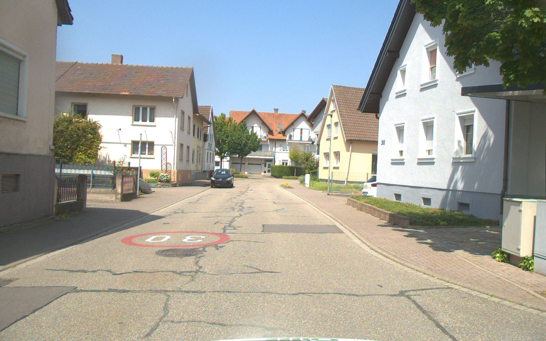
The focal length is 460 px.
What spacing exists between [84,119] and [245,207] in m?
20.6

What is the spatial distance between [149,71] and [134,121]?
5006 millimetres

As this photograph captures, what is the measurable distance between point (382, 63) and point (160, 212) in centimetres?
1116

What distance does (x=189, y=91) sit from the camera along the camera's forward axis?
129ft

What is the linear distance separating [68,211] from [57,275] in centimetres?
715

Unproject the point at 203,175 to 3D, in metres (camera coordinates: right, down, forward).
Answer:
(-8.12, 0.78, 50.39)

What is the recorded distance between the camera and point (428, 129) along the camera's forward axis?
17647 mm

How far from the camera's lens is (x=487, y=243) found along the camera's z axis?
9838 mm

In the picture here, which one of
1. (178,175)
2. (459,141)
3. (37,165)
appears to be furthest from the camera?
(178,175)

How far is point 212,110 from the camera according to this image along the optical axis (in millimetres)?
59766

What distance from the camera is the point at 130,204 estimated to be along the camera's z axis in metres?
17.9

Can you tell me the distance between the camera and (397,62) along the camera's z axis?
65.1 ft

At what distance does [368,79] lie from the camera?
20872mm

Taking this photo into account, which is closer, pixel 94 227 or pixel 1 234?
pixel 1 234

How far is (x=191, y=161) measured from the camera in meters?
46.9

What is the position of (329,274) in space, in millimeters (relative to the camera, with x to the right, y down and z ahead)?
(790, 1538, 6941)

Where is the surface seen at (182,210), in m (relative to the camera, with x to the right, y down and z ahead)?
(-3.52, 1.51, 17.09)

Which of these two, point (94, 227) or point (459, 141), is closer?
point (94, 227)

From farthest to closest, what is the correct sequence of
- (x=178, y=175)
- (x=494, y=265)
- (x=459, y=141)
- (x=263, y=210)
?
1. (x=178, y=175)
2. (x=263, y=210)
3. (x=459, y=141)
4. (x=494, y=265)

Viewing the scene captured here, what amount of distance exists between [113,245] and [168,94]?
996 inches

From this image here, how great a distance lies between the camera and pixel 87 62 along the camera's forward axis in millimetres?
37782

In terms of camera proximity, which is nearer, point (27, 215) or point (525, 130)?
point (27, 215)

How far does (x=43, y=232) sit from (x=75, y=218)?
2.71m
